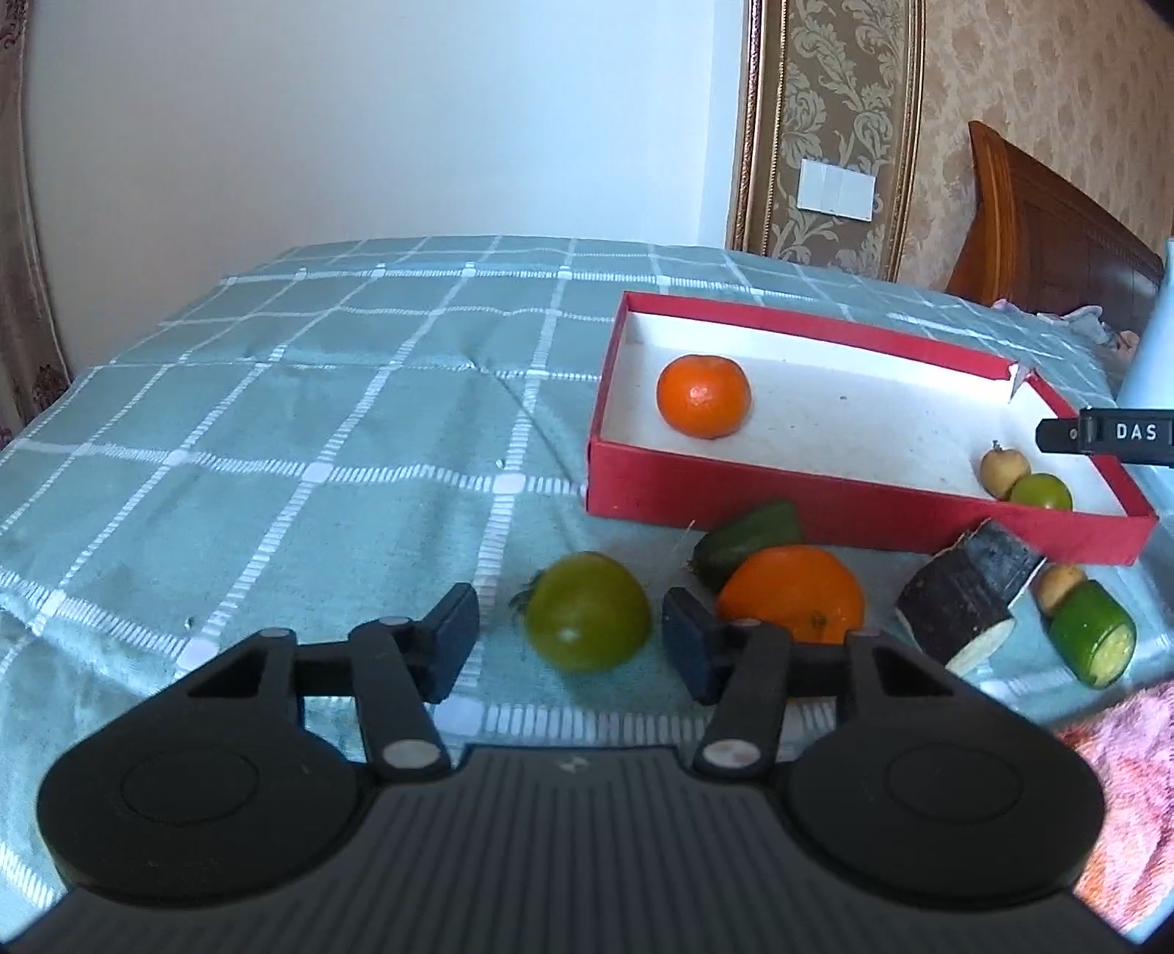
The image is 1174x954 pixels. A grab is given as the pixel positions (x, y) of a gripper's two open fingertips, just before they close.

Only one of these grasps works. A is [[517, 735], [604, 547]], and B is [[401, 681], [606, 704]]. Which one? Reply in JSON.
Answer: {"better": "A", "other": "misses"}

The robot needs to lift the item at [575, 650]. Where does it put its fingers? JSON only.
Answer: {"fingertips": [[489, 624], [679, 641]]}

